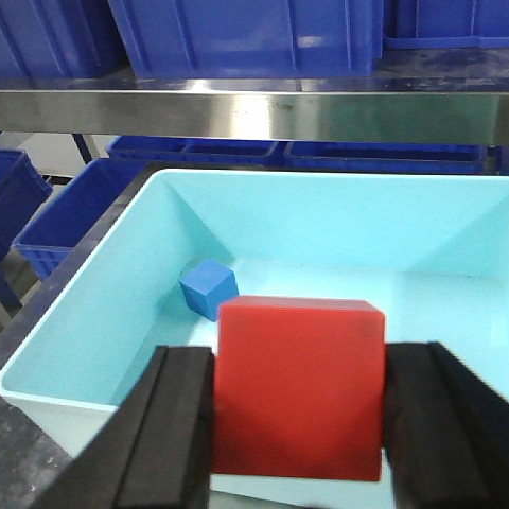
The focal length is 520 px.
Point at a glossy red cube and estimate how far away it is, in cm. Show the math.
Position in the image: (302, 387)
Endpoints: (214, 384), (383, 392)
Apparent size = sqrt((383 - 214)^2 + (392 - 384)^2) = 169 px
Real size ≈ 3.3 cm
Depth = focal length * real size / apparent size = 520 * 3.3 / 169 = 10.2 cm
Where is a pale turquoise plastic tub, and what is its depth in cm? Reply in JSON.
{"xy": [85, 319], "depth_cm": 36.1}
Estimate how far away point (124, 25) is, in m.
0.631
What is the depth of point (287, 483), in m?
0.299
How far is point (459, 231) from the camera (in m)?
0.425
